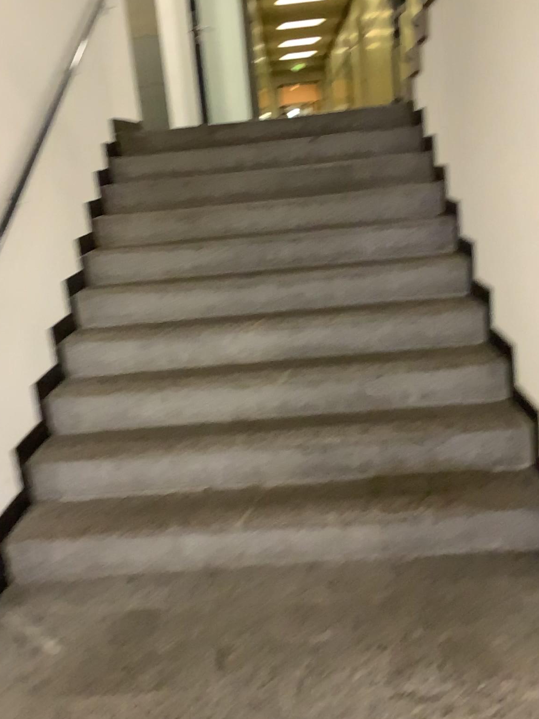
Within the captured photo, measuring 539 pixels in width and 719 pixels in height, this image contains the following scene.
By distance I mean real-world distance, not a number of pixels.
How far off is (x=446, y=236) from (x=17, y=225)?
204 centimetres

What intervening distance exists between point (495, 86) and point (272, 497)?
5.69ft

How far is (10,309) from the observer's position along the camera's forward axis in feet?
9.36

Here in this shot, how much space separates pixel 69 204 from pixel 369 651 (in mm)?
2638

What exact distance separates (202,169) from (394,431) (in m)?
2.33

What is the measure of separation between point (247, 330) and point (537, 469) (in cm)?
136

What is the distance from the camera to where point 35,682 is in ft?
6.97

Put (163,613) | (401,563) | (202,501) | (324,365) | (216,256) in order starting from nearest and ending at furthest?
(163,613) < (401,563) < (202,501) < (324,365) < (216,256)

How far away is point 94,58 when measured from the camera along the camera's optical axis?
441cm

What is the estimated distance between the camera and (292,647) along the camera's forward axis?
7.15ft

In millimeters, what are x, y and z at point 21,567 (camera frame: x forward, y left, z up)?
(2584, 863, -721)

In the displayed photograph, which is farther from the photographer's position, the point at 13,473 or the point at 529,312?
the point at 13,473

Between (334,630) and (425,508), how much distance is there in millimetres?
591

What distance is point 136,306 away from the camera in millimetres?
3591

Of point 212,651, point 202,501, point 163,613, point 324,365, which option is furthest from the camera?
point 324,365

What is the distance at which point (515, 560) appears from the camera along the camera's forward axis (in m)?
2.52

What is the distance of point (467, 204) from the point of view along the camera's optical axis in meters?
3.36

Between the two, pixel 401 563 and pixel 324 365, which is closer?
pixel 401 563

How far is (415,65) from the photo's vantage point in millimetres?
4247

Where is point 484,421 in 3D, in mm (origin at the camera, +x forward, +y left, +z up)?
(2942, -848, -241)

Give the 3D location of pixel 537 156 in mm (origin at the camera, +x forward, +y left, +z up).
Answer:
(2317, -844, 642)

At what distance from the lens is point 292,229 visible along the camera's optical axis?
3.97 metres

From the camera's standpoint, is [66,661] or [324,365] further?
[324,365]
